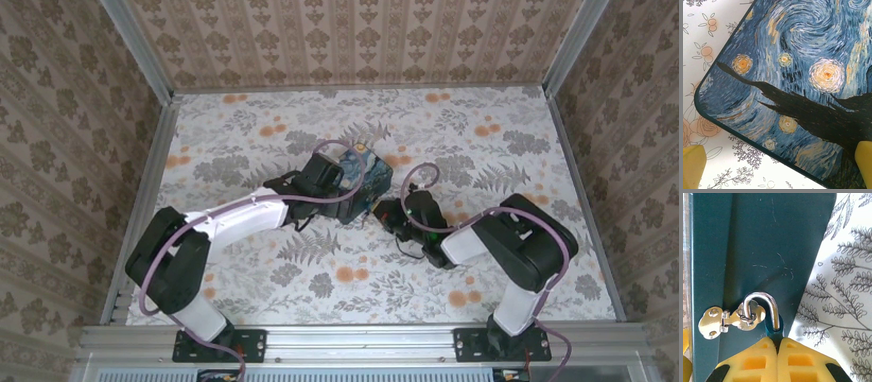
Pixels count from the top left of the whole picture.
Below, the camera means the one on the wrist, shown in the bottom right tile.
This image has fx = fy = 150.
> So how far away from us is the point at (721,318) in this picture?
3.3 inches.
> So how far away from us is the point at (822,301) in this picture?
3.9 inches.
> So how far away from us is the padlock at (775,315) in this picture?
3.5 inches.
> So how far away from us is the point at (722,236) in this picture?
2.6 inches.
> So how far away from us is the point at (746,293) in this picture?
3.5 inches.
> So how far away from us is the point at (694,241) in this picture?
2.4 inches.
